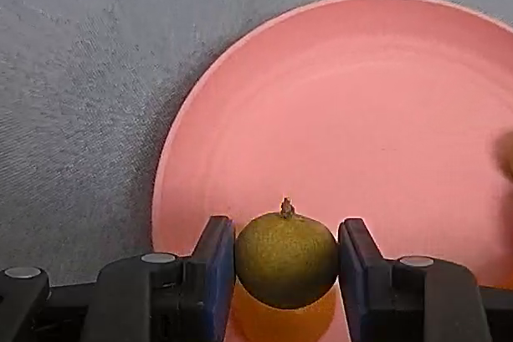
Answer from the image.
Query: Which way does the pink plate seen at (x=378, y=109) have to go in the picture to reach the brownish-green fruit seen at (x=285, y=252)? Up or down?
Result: Down.
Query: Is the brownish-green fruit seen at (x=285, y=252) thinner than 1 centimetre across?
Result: No.
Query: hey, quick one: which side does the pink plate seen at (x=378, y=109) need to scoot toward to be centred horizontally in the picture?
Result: Left.
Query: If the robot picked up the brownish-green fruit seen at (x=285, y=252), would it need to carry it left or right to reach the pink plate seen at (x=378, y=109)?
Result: Right.
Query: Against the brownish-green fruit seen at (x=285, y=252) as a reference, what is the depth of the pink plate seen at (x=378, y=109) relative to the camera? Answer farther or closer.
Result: Farther.
